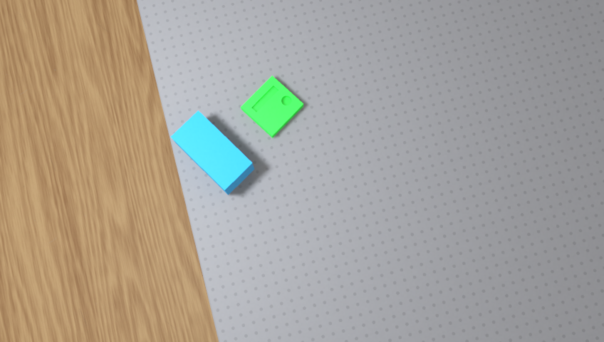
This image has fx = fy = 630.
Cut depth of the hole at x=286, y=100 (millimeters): 6
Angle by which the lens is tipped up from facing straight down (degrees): 11
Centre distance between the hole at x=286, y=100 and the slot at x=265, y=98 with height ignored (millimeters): 30
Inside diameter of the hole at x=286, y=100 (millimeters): 15
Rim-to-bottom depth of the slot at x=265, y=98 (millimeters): 4
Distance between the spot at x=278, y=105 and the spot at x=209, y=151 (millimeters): 122
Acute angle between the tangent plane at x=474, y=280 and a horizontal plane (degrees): 0
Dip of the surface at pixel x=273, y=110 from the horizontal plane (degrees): 0
